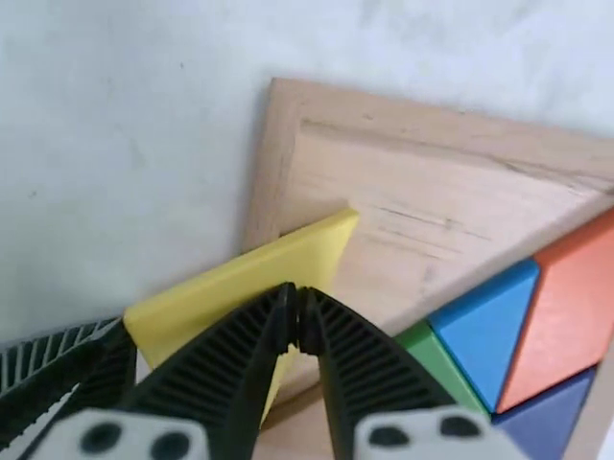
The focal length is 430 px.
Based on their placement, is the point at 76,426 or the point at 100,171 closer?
the point at 76,426

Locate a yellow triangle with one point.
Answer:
[240, 284]

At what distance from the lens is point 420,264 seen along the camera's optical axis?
0.128 meters

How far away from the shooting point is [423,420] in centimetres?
7.4

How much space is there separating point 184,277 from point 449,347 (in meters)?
0.081

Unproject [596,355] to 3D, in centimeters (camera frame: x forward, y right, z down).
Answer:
(12.7, 8.2, 3.7)

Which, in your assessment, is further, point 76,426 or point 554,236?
point 554,236

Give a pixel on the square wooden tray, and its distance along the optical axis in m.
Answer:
(264, 172), 0.118 m

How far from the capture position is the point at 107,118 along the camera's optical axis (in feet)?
0.390

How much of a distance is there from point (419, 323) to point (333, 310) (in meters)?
0.037

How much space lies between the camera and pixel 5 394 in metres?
0.106

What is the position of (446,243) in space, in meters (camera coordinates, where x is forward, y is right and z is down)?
(0.126, 0.038, 0.004)

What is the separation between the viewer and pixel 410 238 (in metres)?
0.126

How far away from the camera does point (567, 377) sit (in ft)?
0.427

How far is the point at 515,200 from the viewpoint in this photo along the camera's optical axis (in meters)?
0.123

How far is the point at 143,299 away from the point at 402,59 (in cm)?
10.2

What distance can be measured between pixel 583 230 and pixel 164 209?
119mm

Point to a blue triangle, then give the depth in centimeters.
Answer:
[484, 325], 12.5 centimeters

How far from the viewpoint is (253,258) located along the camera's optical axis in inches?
4.71
